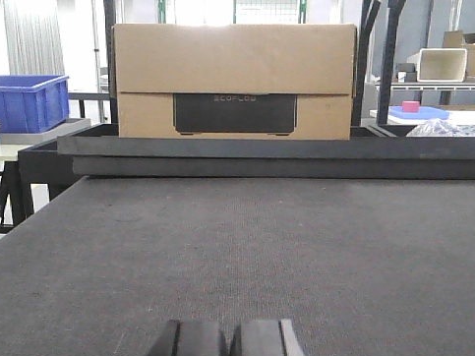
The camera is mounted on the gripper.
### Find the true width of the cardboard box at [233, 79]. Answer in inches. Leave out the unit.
8.5

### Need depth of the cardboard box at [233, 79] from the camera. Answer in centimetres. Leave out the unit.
96.0

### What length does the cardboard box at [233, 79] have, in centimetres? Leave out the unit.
46.7

